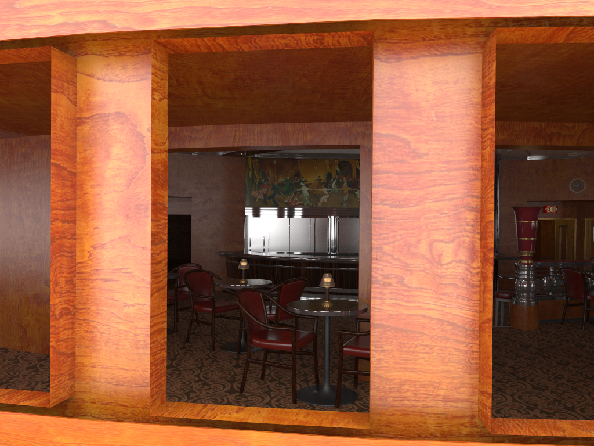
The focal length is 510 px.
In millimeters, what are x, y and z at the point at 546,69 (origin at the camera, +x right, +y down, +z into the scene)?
(1430, -916, 2945)

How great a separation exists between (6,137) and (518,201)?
12.4 meters

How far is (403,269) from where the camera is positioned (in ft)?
6.58

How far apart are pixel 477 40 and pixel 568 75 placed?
142 cm

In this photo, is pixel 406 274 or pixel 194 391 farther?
pixel 194 391

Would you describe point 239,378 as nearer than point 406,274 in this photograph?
No

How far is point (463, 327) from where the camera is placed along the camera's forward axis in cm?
199

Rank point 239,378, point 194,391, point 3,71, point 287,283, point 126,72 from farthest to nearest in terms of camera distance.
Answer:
1. point 287,283
2. point 239,378
3. point 194,391
4. point 3,71
5. point 126,72

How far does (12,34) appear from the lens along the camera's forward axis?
2015 mm

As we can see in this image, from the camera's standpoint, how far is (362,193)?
4.46 metres

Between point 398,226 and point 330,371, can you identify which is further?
point 330,371

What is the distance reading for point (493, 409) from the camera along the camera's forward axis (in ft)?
12.5

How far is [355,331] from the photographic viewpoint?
12.3 ft

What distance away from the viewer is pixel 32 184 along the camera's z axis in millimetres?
5353

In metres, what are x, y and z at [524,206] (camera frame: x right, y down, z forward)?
(2.97, -0.31, 6.71)

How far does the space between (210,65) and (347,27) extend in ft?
3.75

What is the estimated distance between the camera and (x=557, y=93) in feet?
11.3

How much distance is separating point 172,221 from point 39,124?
21759 mm

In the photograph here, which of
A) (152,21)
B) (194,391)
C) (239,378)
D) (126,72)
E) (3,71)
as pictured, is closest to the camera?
(152,21)

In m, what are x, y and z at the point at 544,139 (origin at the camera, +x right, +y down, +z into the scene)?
(2.12, -0.78, 4.42)

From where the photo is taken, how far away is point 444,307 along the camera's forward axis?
1994 millimetres

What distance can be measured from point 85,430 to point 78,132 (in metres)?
1.21

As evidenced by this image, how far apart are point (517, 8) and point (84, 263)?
1.94 m
